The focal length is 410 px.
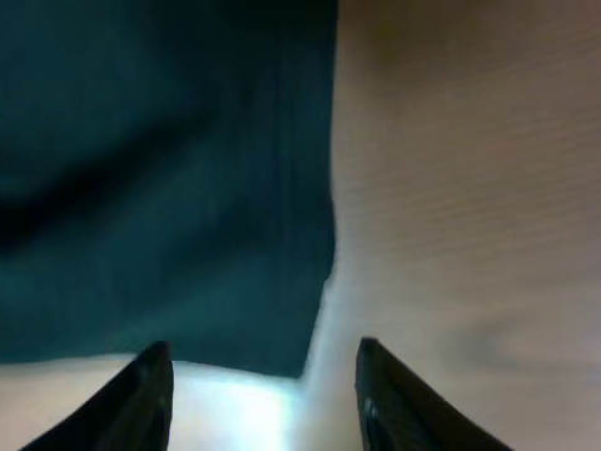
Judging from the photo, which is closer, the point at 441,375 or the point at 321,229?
the point at 321,229

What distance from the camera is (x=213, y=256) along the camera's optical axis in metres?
0.17

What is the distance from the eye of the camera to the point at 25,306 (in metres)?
0.17

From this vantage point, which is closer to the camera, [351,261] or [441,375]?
[351,261]

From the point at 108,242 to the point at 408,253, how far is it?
4.95 inches

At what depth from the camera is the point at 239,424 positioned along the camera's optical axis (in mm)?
218

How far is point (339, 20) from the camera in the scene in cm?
13.5

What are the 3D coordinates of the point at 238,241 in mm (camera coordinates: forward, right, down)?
(167, -26, 6)

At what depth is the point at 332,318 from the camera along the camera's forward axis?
191 millimetres

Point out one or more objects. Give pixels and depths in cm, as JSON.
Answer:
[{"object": "black hem", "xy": [241, 326], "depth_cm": 18.7}]

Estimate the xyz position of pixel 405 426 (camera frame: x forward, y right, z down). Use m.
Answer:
(0.067, 0.017, 0.032)

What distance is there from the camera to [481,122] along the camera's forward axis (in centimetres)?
15.5

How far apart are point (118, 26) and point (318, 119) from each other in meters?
0.07

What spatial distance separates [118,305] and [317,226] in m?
0.09

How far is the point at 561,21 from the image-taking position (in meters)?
0.14

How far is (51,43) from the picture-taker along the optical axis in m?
0.12

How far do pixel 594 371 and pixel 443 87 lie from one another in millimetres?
173
